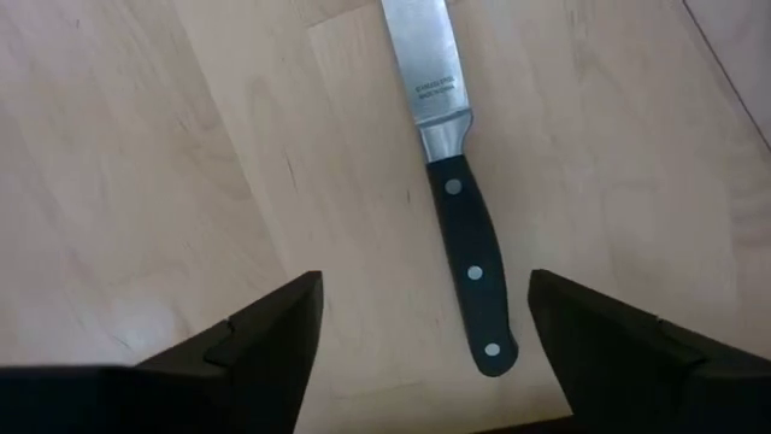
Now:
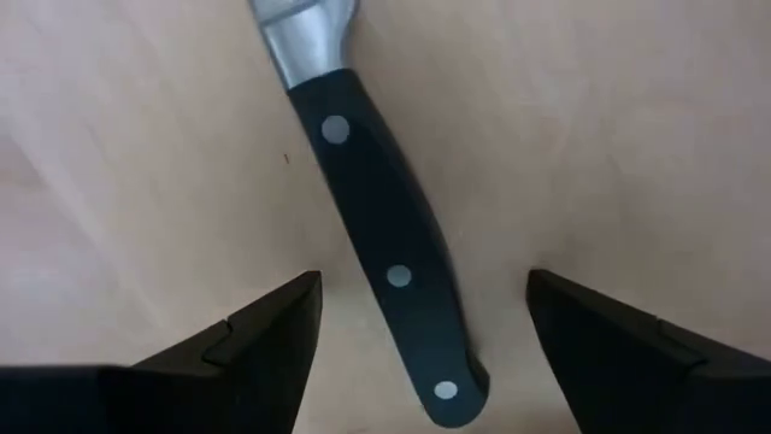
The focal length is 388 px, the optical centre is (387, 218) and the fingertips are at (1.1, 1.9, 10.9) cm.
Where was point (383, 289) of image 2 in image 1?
[459, 277]
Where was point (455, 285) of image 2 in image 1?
[501, 281]
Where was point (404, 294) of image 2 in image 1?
[472, 282]
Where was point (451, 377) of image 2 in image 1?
[497, 341]
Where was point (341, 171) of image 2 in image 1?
[447, 206]
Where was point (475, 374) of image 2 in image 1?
[511, 342]
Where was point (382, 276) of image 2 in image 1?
[464, 272]
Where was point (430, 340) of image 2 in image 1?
[486, 316]
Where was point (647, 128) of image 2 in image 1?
[627, 198]
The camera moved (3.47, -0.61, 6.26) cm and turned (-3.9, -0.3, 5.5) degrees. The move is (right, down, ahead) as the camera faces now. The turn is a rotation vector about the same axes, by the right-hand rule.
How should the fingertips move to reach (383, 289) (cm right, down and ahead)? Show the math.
Same point in image 1: (459, 277)
Lens distortion: small
Corrected for the turn = (459, 277) rotated by (3.9, 0.3, -5.5) degrees = (465, 243)
Disparity in x = 465 − 383 = 82 px
Pixels from centre = 465 − 387 = 78 px
Depth = (focal length × move right − pixels from centre × move ahead) ÷ disparity = (388 × 3.47 − 78 × 6.26) ÷ 82 = (1346.36 − 488.28) ÷ 82 = 858.08 ÷ 82 = 10.5 cm
Right of the camera = (x − centre x) × depth ÷ focal length = (383 − 387) × 10.5 ÷ 388 = -0.1 cm
Down from the camera = (y − centre y) × depth ÷ focal length = (289 − 218) × 10.5 ÷ 388 = 1.9 cm
Offset = (right, down, depth) − fingertips = (-0.1, 1.9, 10.5) − (1.1, 1.9, 10.9) = (-1.2, 0.0, -0.4) cm
Between the fingers? yes
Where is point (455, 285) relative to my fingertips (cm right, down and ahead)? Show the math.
Same point in image 1: (501, 281)
Lens distortion: small
Corrected for the turn = (501, 281) rotated by (3.9, 0.3, -5.5) degrees = (507, 243)
Disparity in x = 507 − 455 = 52 px
Pixels from centre = 507 − 387 = 120 px
Depth = (focal length × move right − pixels from centre × move ahead) ÷ disparity = (388 × 3.47 − 120 × 6.26) ÷ 52 = (1346.36 − 751.2) ÷ 52 = 595.16 ÷ 52 = 11.4 cm
Right of the camera = (x − centre x) × depth ÷ focal length = (455 − 387) × 11.4 ÷ 388 = 2.0 cm
Down from the camera = (y − centre y) × depth ÷ focal length = (285 − 218) × 11.4 ÷ 388 = 2.0 cm
Offset = (right, down, depth) − fingertips = (2.0, 2.0, 11.4) − (1.1, 1.9, 10.9) = (0.9, 0.1, 0.5) cm
Between the fingers? yes
